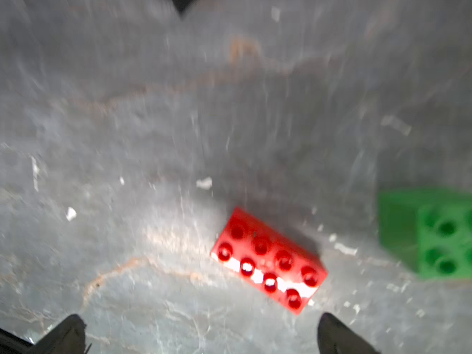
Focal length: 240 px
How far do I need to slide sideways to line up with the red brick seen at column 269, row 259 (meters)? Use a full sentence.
The horizontal offset in the image from the tool tip to the red brick seen at column 269, row 259 is 0.040 meters right.
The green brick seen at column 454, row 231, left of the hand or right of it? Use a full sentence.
Aligning the TCP with the green brick seen at column 454, row 231 requires a shift to the right.
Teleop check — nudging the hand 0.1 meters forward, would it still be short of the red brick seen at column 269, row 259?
No.
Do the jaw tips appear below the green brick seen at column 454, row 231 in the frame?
Yes.
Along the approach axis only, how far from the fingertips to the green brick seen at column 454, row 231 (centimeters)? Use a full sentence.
In the pointing direction, the distance still to close between the jaws and the green brick seen at column 454, row 231 is 2.5 centimeters.
